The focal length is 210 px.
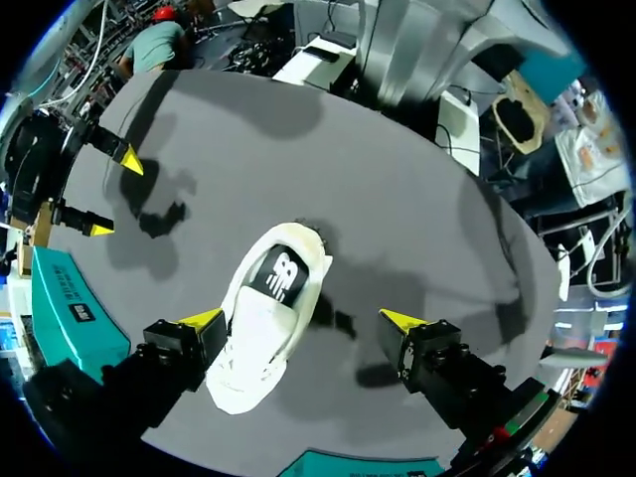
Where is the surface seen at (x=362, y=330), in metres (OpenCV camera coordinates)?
(0.075, 0.135, 0.279)

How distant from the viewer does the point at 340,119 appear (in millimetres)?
329

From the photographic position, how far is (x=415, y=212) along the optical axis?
1.002ft

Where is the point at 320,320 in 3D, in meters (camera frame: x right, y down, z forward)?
(0.014, 0.117, 0.281)

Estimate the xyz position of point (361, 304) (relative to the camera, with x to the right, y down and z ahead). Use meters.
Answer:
(0.072, 0.096, 0.285)

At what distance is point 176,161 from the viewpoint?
1.041ft

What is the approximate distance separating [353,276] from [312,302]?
0.11 m

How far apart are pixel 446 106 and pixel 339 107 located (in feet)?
2.08

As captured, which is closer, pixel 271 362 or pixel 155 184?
pixel 271 362

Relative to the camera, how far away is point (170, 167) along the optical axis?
316 mm

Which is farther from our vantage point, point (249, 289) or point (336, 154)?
point (336, 154)

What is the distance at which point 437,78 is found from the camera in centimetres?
41.1

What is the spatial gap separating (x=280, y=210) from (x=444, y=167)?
0.31m

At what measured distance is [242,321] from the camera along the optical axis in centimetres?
19.7

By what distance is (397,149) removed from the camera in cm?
32.1

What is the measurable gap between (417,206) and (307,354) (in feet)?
0.94

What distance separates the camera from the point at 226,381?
0.652ft

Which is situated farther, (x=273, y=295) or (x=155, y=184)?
(x=155, y=184)

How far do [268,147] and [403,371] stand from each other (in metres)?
0.34

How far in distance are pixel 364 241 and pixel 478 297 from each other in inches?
9.99

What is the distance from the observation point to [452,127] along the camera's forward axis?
1.897 ft

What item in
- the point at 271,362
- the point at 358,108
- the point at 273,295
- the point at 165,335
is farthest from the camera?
the point at 358,108

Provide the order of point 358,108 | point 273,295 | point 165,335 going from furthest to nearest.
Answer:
point 358,108 > point 273,295 > point 165,335
